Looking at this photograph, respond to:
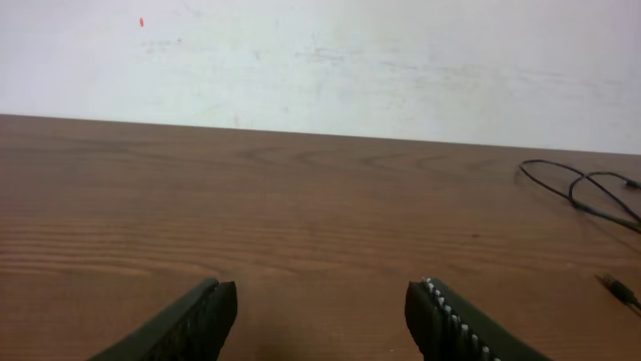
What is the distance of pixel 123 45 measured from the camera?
0.51m

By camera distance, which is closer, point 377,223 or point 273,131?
point 377,223

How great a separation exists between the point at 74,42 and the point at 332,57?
40.7 centimetres

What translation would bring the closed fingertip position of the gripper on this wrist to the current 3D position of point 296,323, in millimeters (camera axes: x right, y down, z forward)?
(-21, 88, 181)

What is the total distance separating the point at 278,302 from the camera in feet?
0.96

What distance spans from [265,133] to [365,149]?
0.18 metres

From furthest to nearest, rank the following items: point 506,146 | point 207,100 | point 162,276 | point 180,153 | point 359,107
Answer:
point 506,146, point 359,107, point 207,100, point 180,153, point 162,276

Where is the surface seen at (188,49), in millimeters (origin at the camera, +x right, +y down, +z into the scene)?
(-218, -213, 526)

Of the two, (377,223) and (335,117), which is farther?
(335,117)

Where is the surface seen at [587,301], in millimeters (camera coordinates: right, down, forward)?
(277, 126, 337)

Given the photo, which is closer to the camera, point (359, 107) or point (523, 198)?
point (523, 198)

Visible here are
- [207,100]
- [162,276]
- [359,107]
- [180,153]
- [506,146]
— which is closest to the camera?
[162,276]

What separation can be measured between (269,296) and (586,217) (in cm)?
48.4

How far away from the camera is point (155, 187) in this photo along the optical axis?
41.9cm

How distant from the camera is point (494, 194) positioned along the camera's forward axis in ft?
1.67

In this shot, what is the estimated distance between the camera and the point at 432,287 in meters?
0.09

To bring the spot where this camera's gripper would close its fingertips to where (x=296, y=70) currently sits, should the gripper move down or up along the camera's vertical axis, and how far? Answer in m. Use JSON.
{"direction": "up", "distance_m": 0.224}

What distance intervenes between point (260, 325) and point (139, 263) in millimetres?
137

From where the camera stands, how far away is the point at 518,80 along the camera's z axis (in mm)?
612

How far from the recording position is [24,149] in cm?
45.8

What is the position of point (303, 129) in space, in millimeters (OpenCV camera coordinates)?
(-36, -96, 616)

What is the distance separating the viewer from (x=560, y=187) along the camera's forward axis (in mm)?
557

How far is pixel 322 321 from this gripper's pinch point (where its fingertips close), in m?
0.20

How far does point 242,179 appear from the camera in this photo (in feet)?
1.50

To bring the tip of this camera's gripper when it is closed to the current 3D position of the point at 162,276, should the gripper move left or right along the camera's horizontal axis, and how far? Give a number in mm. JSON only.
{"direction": "left", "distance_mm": 148}

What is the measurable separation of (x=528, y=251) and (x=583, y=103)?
1.466ft

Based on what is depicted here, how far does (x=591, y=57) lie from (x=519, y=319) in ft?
1.86
